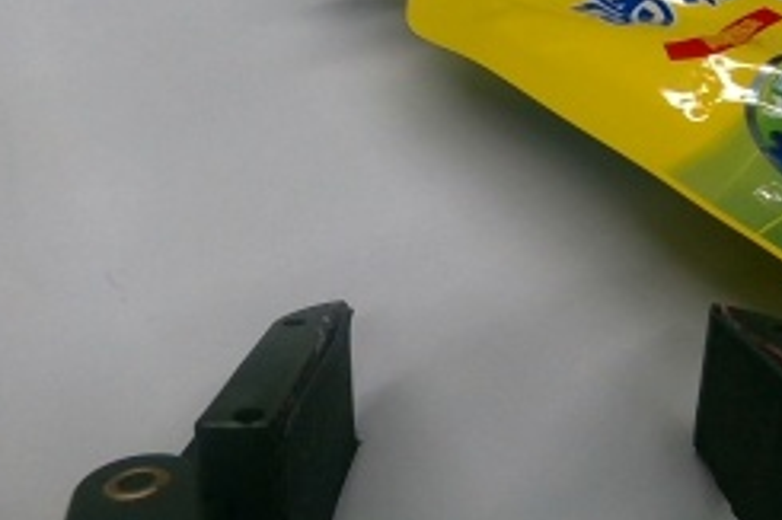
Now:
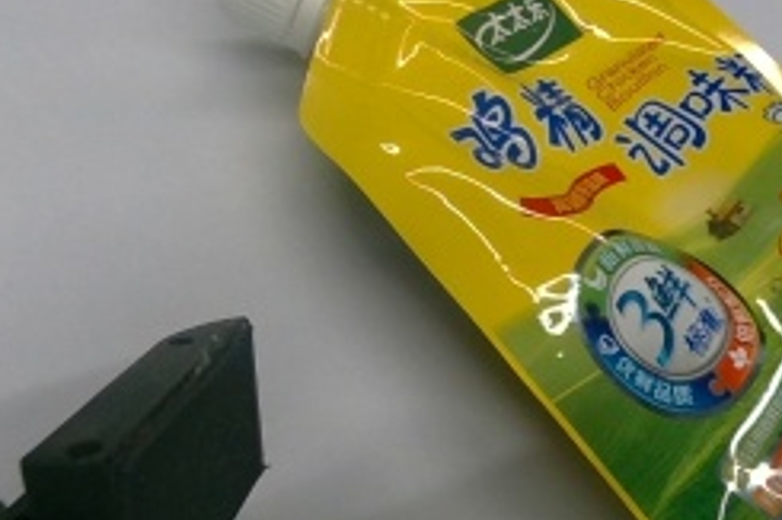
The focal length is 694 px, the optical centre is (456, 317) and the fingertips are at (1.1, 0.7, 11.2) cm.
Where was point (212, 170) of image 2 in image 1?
[336, 113]
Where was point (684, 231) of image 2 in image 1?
out of view
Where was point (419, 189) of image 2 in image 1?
[549, 58]
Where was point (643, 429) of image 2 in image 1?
out of view
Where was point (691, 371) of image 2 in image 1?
out of view
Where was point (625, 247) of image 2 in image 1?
out of view
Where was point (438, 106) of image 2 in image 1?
out of view
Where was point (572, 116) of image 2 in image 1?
out of view
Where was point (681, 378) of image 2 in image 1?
out of view
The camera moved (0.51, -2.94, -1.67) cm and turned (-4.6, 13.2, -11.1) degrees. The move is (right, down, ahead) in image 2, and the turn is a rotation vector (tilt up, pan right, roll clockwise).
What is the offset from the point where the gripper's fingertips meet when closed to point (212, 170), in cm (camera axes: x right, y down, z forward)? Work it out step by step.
Match in image 1: (336, 113)
Lens distortion: small
With the camera's turn undone = (336, 113) rotated by (4.6, -13.2, 11.1) degrees = (209, -2)
Parallax in y = -2 - 170 = -172 px
Pixels from centre = -2 - 317 = -319 px
Depth = (focal length × move down - pixels from centre × move ahead) / parallax = (694 × (-2.94) - (-319) × (-1.67)) / (-172) = (-2040.36 - 532.73) / (-172) = -2573.09 / (-172) = 15.0 cm
Right of the camera = (x - centre x) × depth / focal length = (212 - 456) × 15.0 / 694 = -5.3 cm
Down from the camera = (y - centre y) × depth / focal length = (170 - 317) × 15.0 / 694 = -3.2 cm
From the fingertips = (right, down, depth) - fingertips = (-5.3, -3.2, 15.0) - (1.1, 0.7, 11.2) = (-6.4, -3.9, 3.8) cm
Is that point where the fingertips would close? no
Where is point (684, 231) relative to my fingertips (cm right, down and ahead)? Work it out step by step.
Match in image 1: out of view, so can't triangulate
Depth ≈ 16.1 cm
Right of the camera = (x - centre x) × depth / focal length = (684 - 456) × 16.1 / 694 = 5.3 cm
Down from the camera = (y - centre y) × depth / focal length = (231 - 317) × 16.1 / 694 = -2.0 cm
From the fingertips = (right, down, depth) - fingertips = (5.3, -2.0, 16.1) - (1.1, 0.7, 11.2) = (4.2, -2.7, 4.9) cm
Is that point where the fingertips would close? no
